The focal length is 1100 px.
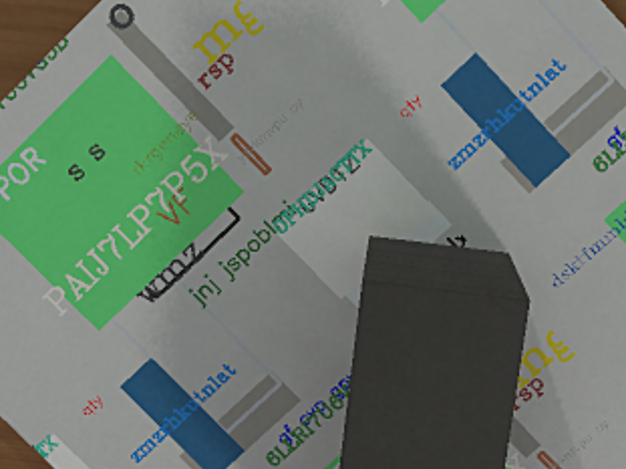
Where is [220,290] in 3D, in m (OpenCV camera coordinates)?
(-0.020, 0.012, 0.239)

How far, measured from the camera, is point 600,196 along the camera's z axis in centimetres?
22.8

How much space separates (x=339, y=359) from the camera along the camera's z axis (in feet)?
0.787

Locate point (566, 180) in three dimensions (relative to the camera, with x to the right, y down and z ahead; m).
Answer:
(0.053, -0.011, 0.228)

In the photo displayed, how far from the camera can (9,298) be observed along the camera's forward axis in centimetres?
24.3

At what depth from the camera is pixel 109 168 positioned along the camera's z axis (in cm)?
23.6

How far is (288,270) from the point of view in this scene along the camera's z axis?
0.777ft

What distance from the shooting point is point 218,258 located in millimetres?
238

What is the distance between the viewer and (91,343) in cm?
24.4

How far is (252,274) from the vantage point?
9.36 inches
